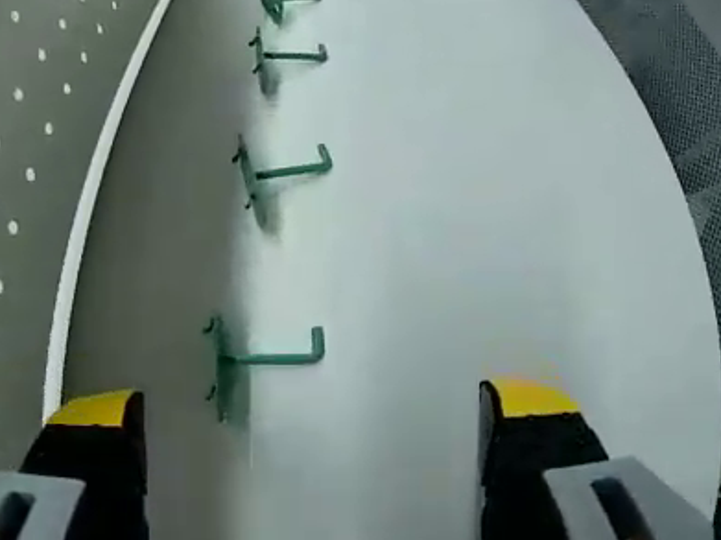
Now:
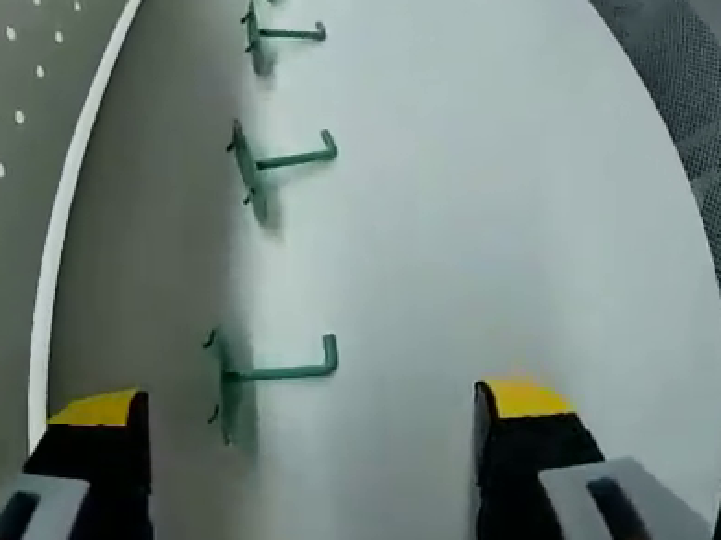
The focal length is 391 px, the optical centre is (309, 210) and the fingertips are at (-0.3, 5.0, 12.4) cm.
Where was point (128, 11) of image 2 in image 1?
[147, 34]
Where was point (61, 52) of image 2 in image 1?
[86, 71]
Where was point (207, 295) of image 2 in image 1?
[210, 290]
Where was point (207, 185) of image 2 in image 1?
[214, 193]
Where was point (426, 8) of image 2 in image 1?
[426, 27]
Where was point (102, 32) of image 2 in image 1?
[123, 53]
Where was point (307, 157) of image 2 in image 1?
[303, 169]
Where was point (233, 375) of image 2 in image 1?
[230, 359]
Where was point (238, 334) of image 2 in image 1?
[236, 324]
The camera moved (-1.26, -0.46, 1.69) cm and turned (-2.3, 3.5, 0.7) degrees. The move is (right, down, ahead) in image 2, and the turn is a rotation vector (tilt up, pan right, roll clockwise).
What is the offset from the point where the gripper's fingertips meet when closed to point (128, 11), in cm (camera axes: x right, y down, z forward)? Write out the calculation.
Match in image 1: (147, 34)
Lens distortion: too large to triangulate
Estimated depth ≈ 21.8 cm
Right of the camera ≈ -12.2 cm
Down from the camera ≈ -13.4 cm
From the fingertips = (right, down, depth) - fingertips = (-12.2, -13.4, 21.8) - (-0.3, 5.0, 12.4) = (-11.9, -18.4, 9.4) cm
Is that point where the fingertips would close? no
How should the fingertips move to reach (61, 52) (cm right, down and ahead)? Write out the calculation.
Match in image 1: (86, 71)
Lens distortion: too large to triangulate
Estimated depth ≈ 15.3 cm
Right of the camera ≈ -12.3 cm
Down from the camera ≈ -7.8 cm
From the fingertips = (right, down, depth) - fingertips = (-12.3, -7.8, 15.3) - (-0.3, 5.0, 12.4) = (-12.0, -12.8, 2.9) cm
Is that point where the fingertips would close? no
